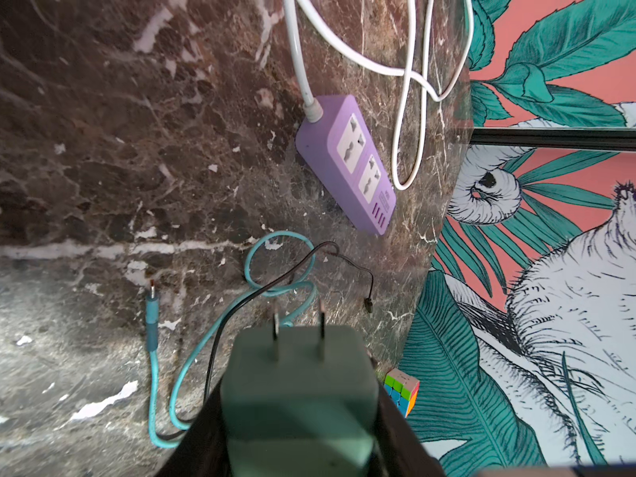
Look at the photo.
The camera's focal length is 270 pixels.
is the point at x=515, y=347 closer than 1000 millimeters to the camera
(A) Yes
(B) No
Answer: (A)
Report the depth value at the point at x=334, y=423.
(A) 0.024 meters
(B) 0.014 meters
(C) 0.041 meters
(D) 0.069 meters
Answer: (D)
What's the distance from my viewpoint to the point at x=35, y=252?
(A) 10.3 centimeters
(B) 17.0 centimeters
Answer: (A)
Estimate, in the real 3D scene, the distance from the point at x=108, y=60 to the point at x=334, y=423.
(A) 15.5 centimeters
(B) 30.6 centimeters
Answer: (A)
